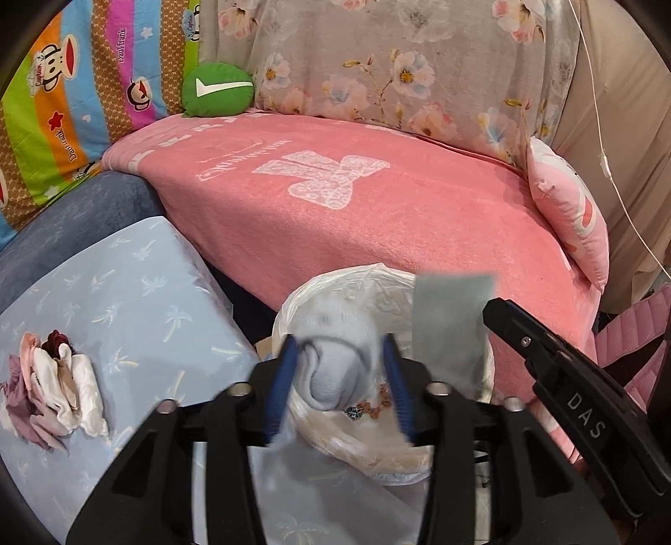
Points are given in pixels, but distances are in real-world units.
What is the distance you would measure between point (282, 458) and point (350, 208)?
0.347 m

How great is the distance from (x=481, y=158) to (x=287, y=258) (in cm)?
75.1

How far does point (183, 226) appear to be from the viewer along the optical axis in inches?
21.61

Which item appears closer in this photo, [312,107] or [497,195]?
[497,195]

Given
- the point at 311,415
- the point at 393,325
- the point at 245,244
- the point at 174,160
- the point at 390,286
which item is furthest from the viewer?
the point at 174,160

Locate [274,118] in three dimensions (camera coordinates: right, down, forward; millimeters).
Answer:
(-256, -603, 837)

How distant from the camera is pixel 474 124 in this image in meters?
0.677

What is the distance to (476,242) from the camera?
38.1 centimetres

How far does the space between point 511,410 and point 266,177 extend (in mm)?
474

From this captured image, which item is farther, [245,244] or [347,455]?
[245,244]

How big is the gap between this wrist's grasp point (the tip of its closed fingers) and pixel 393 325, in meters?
0.277

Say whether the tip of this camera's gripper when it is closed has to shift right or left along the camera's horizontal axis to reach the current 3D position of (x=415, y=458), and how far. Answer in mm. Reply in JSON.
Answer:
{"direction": "right", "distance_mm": 63}

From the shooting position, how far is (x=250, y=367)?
239 mm

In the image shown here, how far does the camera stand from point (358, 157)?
0.566m

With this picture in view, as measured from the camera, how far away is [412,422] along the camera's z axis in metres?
0.067

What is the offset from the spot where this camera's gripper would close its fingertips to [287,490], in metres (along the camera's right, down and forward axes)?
(-0.045, 0.145, 0.026)

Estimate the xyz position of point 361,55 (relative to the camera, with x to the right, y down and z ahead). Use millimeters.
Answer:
(69, -771, 660)

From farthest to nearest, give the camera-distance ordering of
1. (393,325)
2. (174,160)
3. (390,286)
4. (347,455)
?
(174,160) → (393,325) → (390,286) → (347,455)

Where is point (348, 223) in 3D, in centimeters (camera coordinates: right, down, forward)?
(1.0, -7.5, 37.0)

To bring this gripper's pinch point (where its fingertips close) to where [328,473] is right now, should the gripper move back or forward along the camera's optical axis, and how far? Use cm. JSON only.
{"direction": "forward", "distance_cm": 4.1}

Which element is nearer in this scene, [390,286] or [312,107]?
[390,286]

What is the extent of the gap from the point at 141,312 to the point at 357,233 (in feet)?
1.034

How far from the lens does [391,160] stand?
0.578 metres

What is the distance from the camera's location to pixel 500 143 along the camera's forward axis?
26.71 inches

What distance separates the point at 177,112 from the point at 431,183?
1.137 m

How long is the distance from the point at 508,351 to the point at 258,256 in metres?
0.461

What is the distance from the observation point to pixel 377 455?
17.4 centimetres
